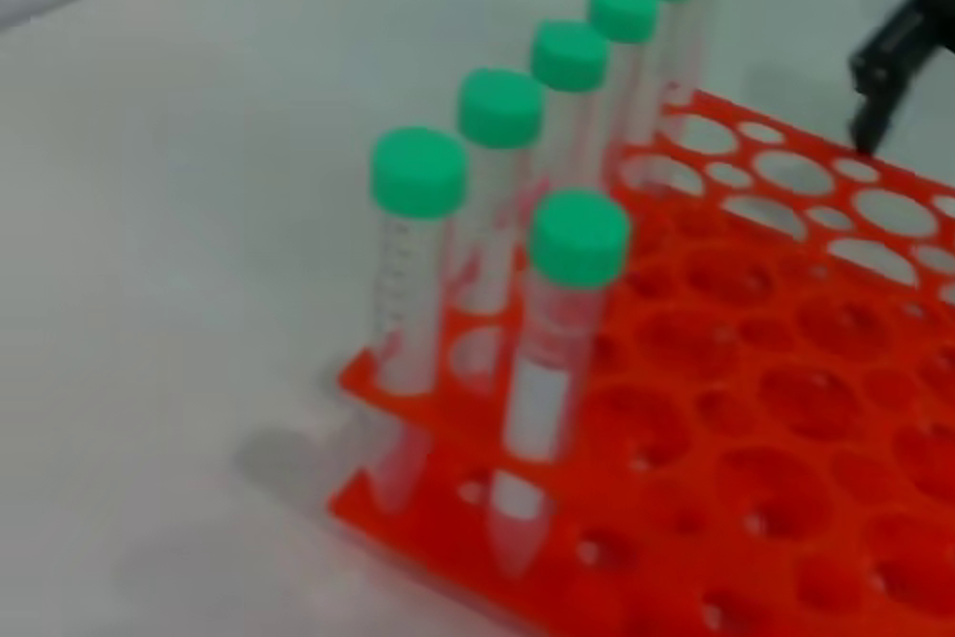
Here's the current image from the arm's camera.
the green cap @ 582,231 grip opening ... 0.020 m
